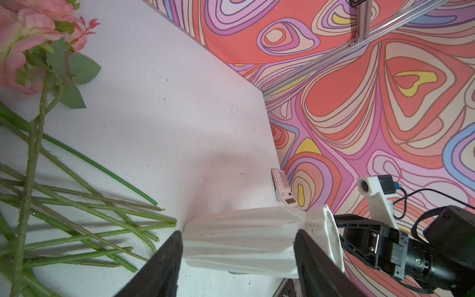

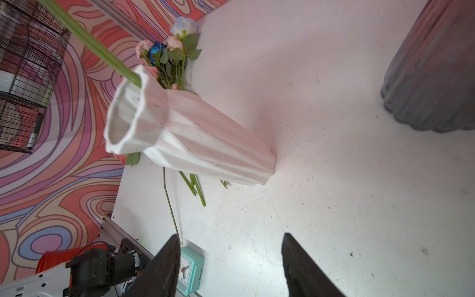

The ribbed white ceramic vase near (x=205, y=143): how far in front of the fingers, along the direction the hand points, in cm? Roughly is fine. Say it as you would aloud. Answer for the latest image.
eight centimetres
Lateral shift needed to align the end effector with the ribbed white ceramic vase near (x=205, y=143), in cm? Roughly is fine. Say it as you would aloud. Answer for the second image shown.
left: two centimetres
